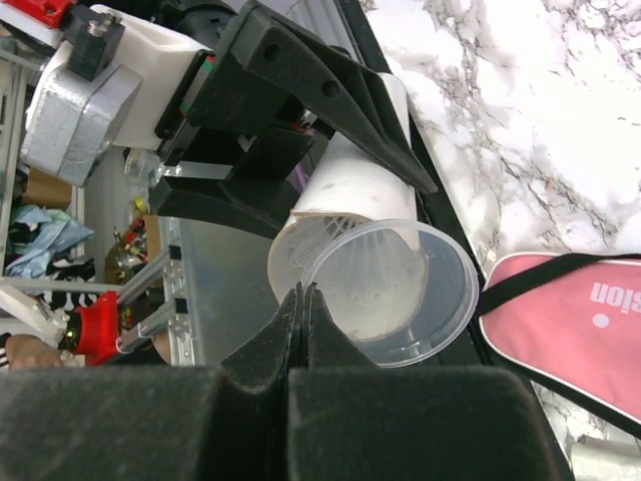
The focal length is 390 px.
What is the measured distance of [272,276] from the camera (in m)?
0.173

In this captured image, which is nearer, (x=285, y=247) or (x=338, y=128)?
(x=285, y=247)

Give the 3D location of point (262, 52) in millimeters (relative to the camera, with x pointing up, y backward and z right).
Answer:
(77, -158, -24)

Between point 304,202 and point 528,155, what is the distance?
309 mm

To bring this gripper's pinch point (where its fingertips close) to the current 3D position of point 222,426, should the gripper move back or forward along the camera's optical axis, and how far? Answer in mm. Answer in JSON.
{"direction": "back", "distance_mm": 109}

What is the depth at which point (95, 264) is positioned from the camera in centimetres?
200.3

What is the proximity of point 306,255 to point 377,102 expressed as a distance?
107 millimetres

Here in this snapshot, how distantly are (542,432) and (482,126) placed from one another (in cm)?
44.4

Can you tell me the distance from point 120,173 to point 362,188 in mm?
2684

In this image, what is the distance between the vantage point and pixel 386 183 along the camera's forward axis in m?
0.187

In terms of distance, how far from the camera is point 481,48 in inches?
17.24

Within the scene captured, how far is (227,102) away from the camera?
0.186 m

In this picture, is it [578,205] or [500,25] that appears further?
[500,25]

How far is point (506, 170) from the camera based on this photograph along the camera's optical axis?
399mm

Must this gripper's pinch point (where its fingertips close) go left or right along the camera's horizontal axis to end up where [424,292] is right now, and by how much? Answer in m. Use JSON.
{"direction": "right", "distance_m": 0.045}

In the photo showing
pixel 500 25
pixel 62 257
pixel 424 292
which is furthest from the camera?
pixel 62 257

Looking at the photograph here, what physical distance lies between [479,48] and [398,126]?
297 millimetres

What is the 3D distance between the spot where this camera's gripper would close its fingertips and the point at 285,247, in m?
0.028

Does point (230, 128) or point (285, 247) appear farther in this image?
point (230, 128)

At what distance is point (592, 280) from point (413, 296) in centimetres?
24.0

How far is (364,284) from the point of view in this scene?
0.148 m

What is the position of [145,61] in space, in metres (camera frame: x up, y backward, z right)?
(0.075, -0.161, -0.073)

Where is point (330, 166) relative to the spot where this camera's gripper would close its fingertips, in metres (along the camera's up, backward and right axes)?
(0.059, -0.057, 0.010)

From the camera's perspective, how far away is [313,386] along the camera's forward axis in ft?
0.112

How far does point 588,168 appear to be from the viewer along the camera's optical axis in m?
0.350

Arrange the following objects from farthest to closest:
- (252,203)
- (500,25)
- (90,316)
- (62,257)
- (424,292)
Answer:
(62,257) → (90,316) → (500,25) → (252,203) → (424,292)

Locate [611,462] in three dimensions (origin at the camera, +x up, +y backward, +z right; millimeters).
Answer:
(-165, -292, 216)
